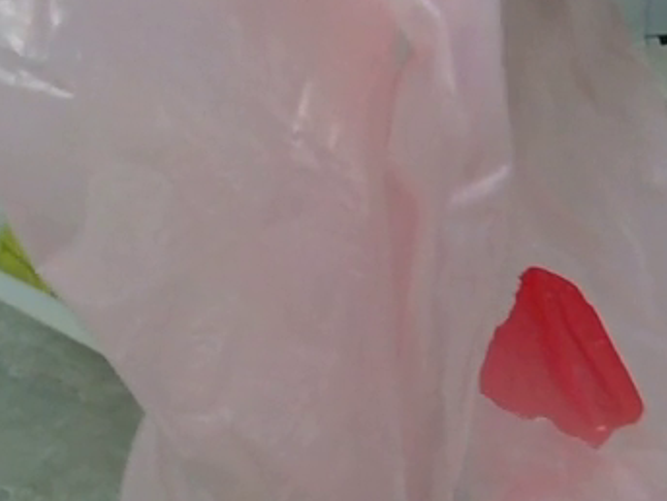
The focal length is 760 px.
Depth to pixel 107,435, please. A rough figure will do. Its depth is about 453 mm.
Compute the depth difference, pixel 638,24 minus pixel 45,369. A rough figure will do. My estimate is 158 mm.
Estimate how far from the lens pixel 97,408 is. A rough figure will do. 470 mm, roughly.
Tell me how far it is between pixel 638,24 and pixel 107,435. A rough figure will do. Roughly 551 mm in a straight line.
